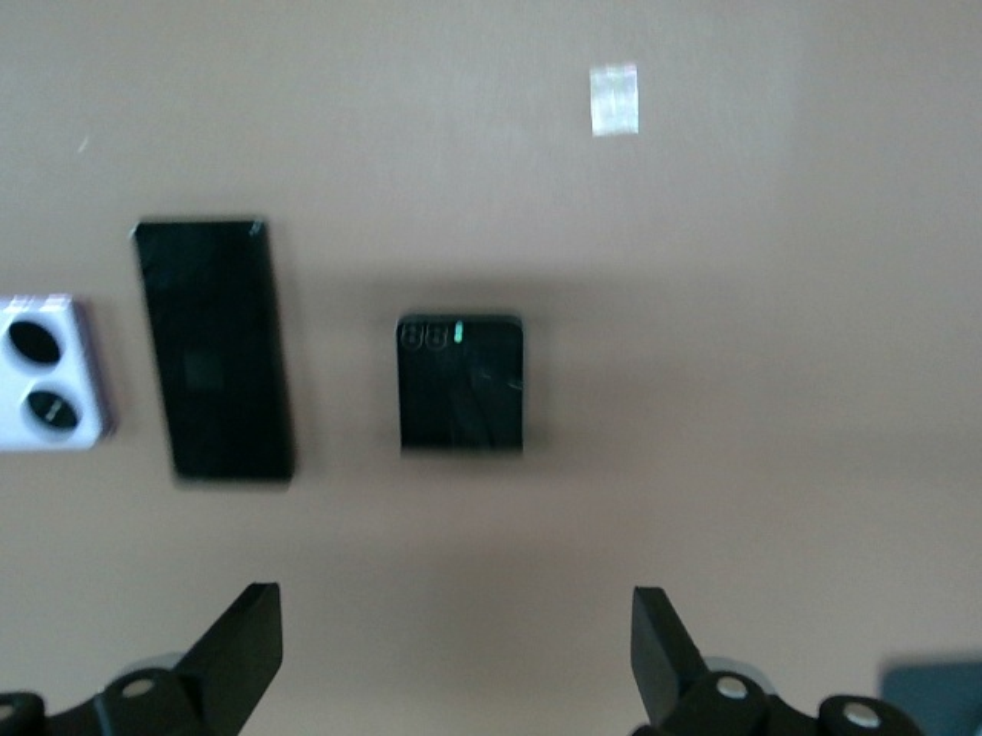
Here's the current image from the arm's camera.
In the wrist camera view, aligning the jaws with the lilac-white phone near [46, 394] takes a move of 9.8 inches to the left and 1.4 inches up.
